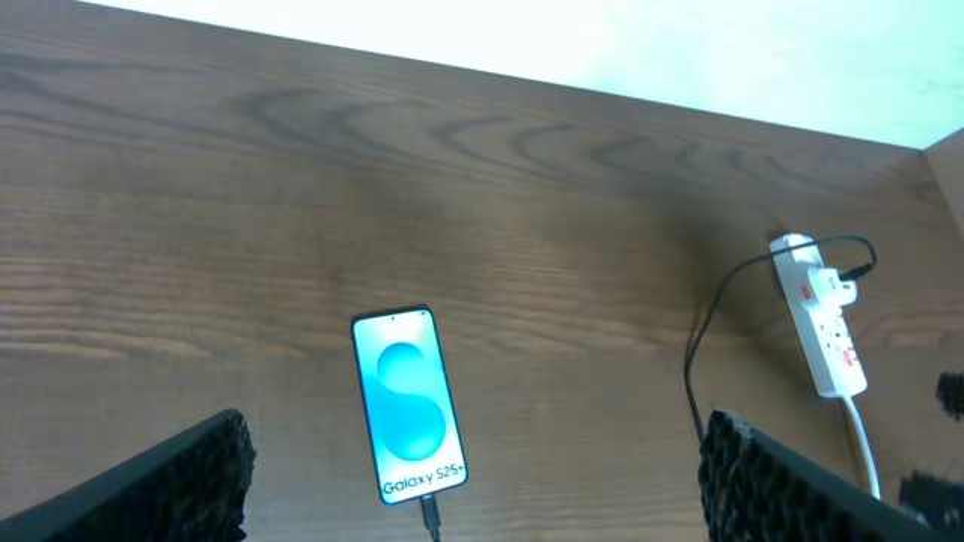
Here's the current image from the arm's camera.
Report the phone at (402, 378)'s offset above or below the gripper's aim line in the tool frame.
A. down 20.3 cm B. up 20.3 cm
A. down 20.3 cm
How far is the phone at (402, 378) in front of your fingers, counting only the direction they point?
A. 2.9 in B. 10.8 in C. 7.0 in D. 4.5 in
B. 10.8 in
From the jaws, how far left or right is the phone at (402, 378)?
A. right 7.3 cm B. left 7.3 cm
B. left 7.3 cm
